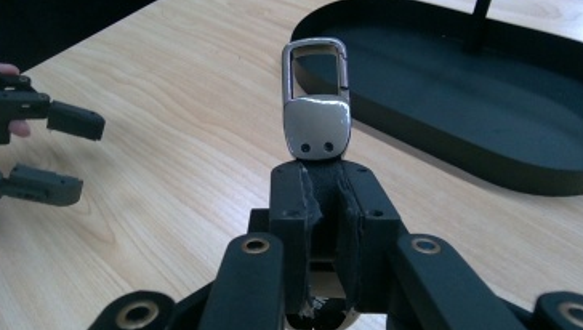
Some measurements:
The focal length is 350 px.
Comparing how far the point at (369, 290) and the point at (322, 152) are from the camera, the nearer is the point at (369, 290).
The camera is separated from the point at (309, 165) by 10 cm.
The camera sees the point at (452, 213) at a depth of 24 cm.
Along the camera's viewing axis, the point at (543, 170) is 22 cm out.
In camera coordinates, the point at (489, 40) has a depth of 33 cm.
In this image, the depth of the point at (422, 36) is roughly 37 cm.
